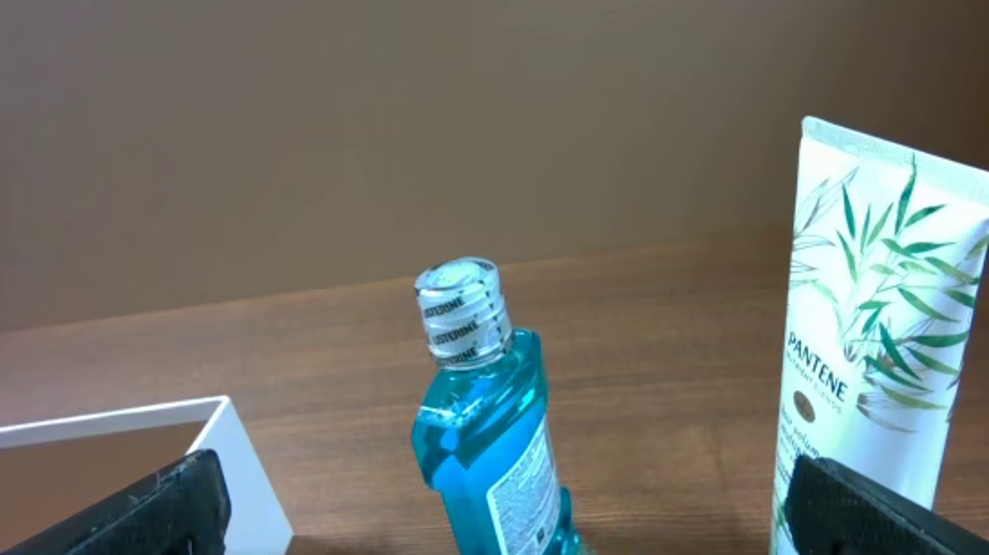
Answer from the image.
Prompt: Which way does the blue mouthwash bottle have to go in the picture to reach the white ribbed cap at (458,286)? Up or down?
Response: Up.

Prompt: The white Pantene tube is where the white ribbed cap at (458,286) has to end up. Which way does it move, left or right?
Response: Right.

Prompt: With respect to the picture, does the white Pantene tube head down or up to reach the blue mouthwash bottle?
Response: Down.

